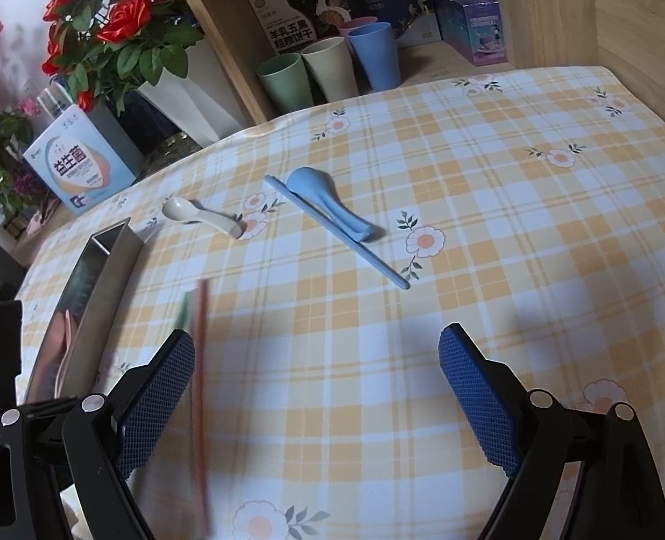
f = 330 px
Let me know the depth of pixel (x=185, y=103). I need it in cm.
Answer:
The camera is 41.0 cm from pixel (x=185, y=103).
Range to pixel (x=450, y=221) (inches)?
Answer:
9.9 in from the camera.
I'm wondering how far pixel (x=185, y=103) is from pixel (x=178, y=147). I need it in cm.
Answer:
26.2 cm or so.
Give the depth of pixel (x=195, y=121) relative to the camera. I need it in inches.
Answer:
17.5 in from the camera.
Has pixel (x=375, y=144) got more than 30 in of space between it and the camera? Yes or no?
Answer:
no
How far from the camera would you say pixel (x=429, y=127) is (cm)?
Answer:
That's 33.6 cm.
